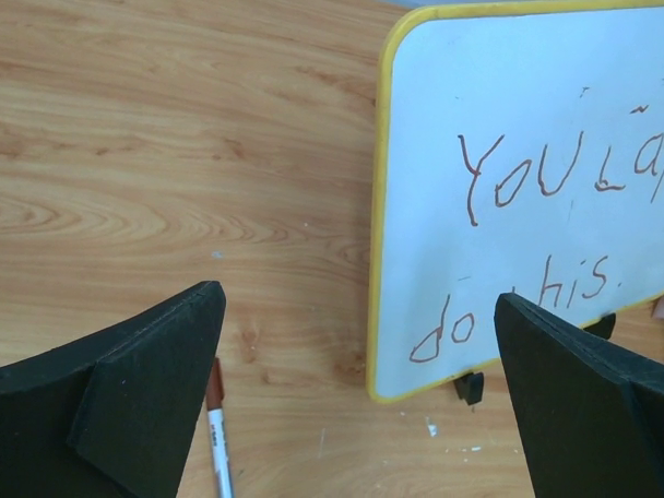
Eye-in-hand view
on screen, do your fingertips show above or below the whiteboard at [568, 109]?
below

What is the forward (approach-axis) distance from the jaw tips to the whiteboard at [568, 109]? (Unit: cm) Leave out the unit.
16.2

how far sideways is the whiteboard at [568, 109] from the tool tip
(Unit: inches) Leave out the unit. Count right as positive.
+4.8

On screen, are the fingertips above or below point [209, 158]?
below

